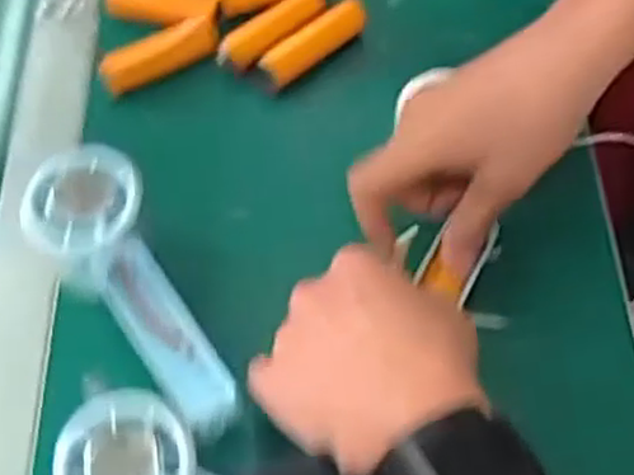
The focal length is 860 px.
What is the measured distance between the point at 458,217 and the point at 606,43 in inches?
3.93

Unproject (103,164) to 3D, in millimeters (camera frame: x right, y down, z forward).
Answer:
(-106, -36, 423)

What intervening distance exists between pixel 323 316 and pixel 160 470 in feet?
0.30

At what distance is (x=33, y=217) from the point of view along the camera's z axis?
0.41 metres

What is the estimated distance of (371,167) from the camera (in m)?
0.42

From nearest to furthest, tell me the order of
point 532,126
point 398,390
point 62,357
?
1. point 398,390
2. point 532,126
3. point 62,357

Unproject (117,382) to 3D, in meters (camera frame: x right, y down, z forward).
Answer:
(-0.100, 0.073, 0.428)

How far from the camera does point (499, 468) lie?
26.5 cm

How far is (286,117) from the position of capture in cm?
52.9

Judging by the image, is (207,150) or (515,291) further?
(207,150)

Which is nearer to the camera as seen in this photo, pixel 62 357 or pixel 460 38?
pixel 62 357

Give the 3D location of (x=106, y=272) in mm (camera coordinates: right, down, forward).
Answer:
(-102, 17, 412)

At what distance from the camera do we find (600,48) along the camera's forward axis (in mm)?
381

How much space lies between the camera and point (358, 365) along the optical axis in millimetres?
302

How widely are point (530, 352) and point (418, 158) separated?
0.12 m

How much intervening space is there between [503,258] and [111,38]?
28.7cm

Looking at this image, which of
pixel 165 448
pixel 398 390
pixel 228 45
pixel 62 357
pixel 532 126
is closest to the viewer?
pixel 398 390

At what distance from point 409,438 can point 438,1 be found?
36.6cm

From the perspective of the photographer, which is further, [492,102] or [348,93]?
[348,93]

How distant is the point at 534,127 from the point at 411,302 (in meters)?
0.11

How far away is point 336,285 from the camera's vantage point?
13.70 inches

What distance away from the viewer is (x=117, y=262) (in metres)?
0.41

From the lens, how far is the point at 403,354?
298 mm
